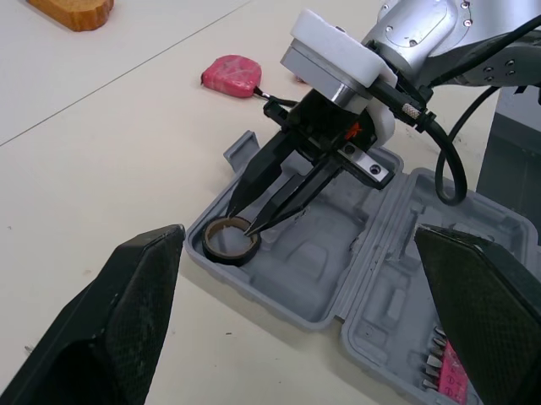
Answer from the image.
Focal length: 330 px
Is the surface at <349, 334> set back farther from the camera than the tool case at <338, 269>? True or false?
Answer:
false
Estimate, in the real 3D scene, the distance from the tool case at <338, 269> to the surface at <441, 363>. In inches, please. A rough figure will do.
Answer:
approx. 4 in
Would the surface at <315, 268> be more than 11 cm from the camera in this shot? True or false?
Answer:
true
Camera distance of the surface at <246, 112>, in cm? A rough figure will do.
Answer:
approx. 36 cm
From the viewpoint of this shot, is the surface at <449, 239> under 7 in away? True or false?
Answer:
true
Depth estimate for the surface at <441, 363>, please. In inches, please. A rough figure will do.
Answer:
approx. 9 in
